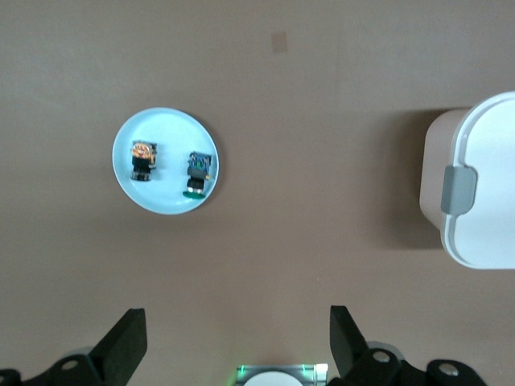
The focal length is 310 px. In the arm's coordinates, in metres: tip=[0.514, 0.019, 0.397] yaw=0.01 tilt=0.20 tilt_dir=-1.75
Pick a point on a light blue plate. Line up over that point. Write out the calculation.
Light blue plate: at (178, 133)
Going straight down, the gripper lands at: (262, 167)
Gap right in the picture ≈ -0.145 m
Gap up in the picture ≈ 0.064 m
Picture right, in the arm's axes = (cos(yaw), sin(yaw)) = (cos(0.01), sin(0.01)) = (1.000, 0.010)
Picture up, in the arm's axes = (-sin(yaw), cos(yaw)) = (-0.010, 1.000)
Move = gap right * picture right + gap up * picture up = -0.145 * (1.000, 0.010) + 0.064 * (-0.010, 1.000) = (-0.146, 0.063) m
New position = tip + move = (0.514, 0.019) + (-0.146, 0.063) = (0.368, 0.082) m
Length of the move = sqrt((-0.146)^2 + 0.063^2) = 0.159 m
Lined up already (within 0.02 m)? 0.159 >= 0.02, so no
